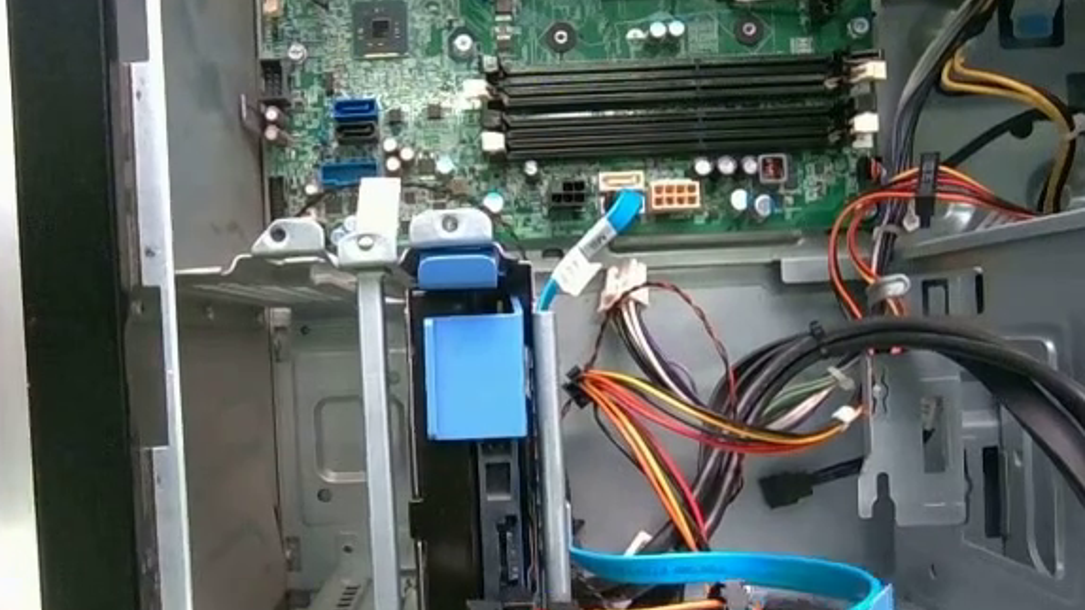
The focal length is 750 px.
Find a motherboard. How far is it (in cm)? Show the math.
Location: (532, 51)
Edges: (261, 64), (876, 64)
Apparent span = 876 − 261 = 615 px
True span ≈ 23.2 cm
Depth = focal length × true span ÷ apparent span = 750 × 23.2 ÷ 615 = 28.3 cm
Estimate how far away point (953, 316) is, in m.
0.232
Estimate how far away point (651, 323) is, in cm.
30.5
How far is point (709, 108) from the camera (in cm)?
29.1
